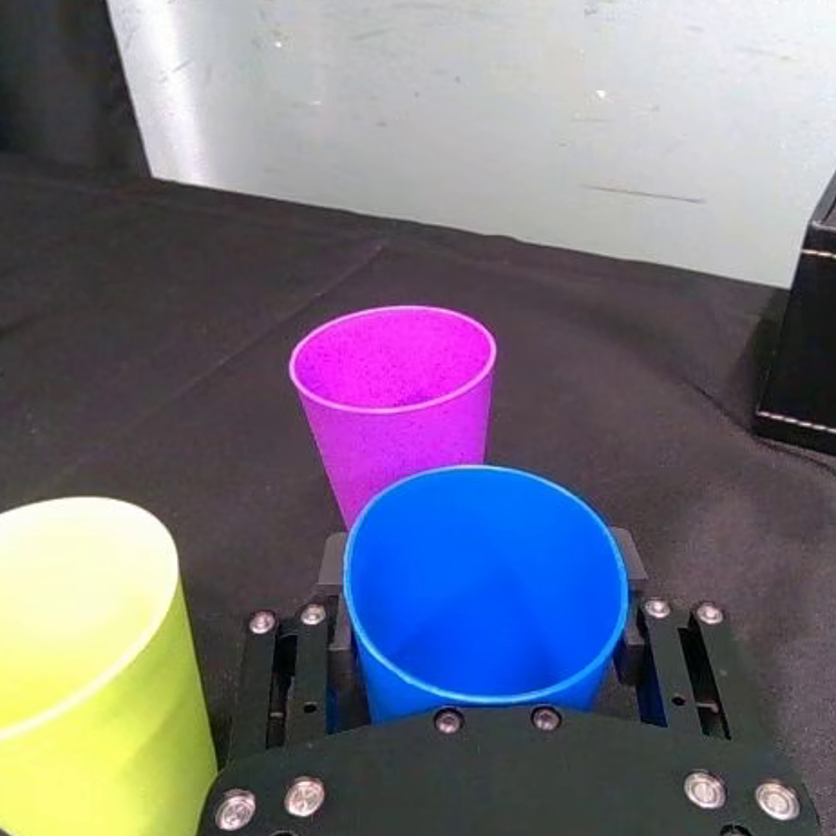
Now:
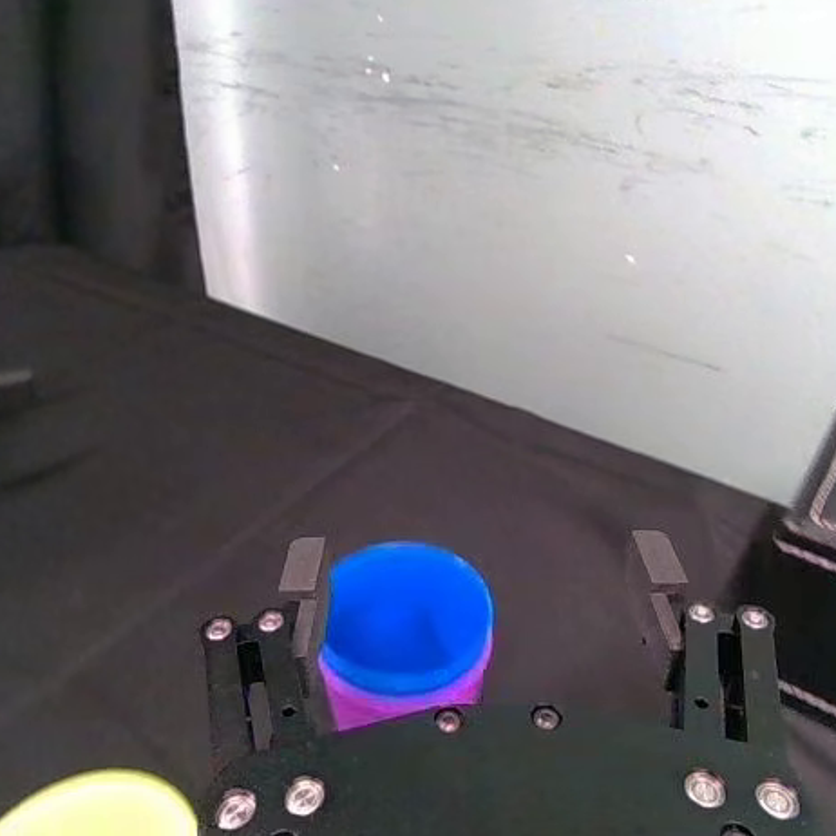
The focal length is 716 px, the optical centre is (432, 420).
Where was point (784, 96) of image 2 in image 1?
out of view
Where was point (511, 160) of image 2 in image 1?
[464, 1]
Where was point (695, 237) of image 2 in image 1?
[668, 57]
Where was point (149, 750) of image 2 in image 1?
hidden
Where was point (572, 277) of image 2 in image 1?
[541, 125]
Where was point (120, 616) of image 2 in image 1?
[83, 447]
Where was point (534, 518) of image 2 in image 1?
[527, 321]
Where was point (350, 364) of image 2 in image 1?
[313, 217]
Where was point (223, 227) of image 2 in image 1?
[167, 133]
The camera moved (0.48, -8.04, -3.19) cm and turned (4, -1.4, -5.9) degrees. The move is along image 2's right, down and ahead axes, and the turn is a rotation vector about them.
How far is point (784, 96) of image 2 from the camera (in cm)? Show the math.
In image 1: out of view, so can't triangulate
Depth by eye ≈ 57.5 cm
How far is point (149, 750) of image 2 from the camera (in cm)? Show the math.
In image 1: hidden, so can't triangulate
Depth by eye ≈ 29.7 cm
